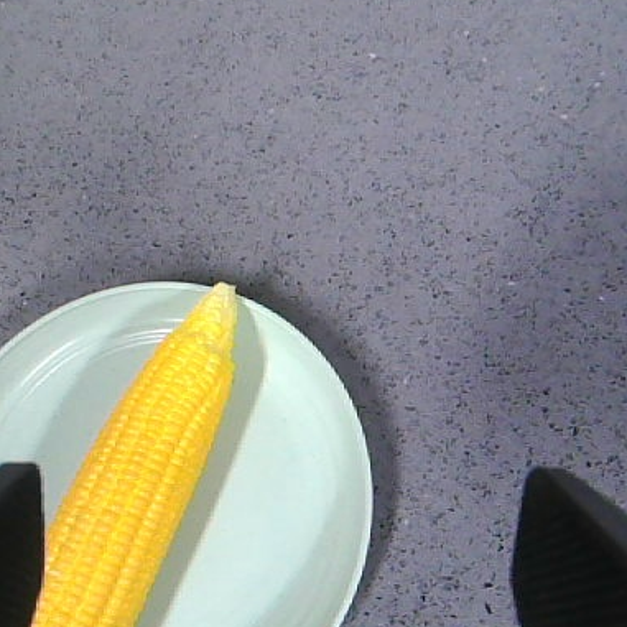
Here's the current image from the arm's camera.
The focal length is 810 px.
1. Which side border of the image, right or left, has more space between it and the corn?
Right
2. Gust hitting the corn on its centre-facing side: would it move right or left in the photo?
Left
